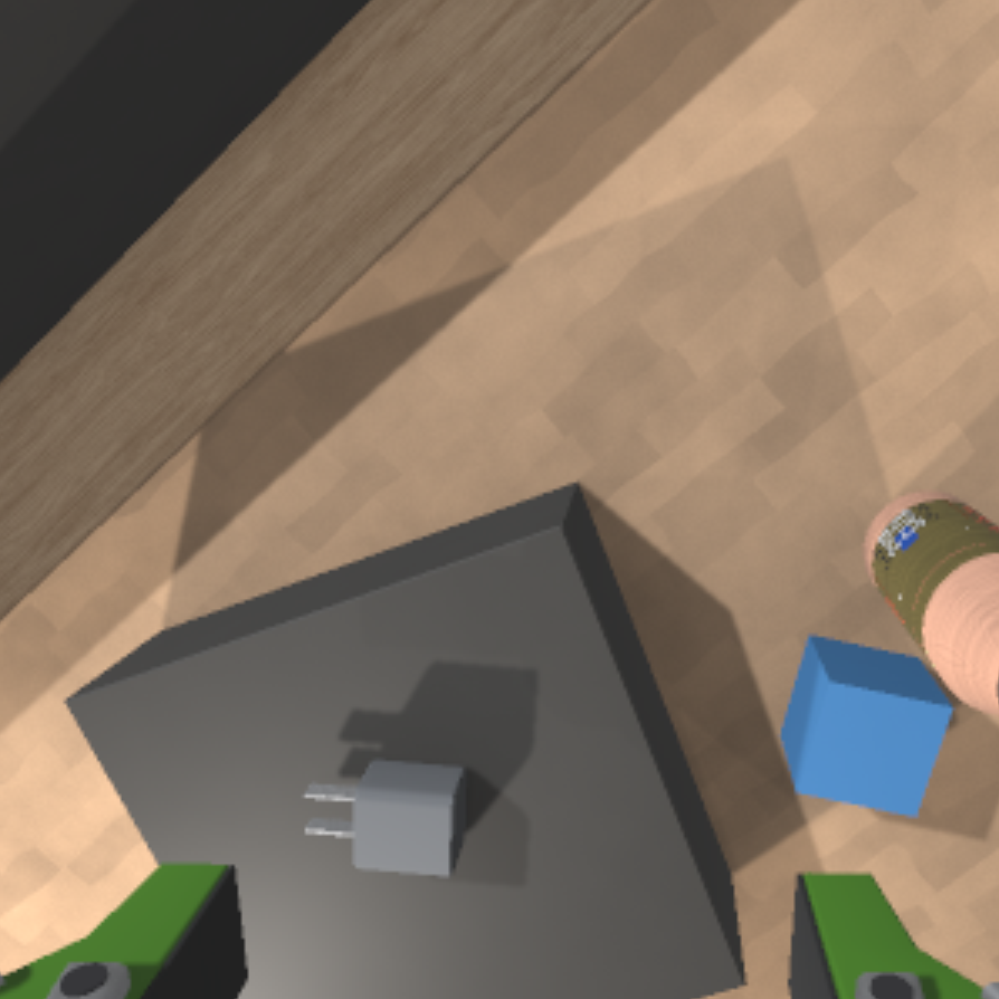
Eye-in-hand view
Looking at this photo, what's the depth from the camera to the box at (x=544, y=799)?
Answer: ~12.2 inches
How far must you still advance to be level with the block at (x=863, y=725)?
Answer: ~7.2 inches
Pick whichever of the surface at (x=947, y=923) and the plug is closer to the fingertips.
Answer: the plug
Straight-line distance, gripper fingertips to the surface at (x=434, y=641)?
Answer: ~6.9 inches
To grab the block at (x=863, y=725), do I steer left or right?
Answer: right
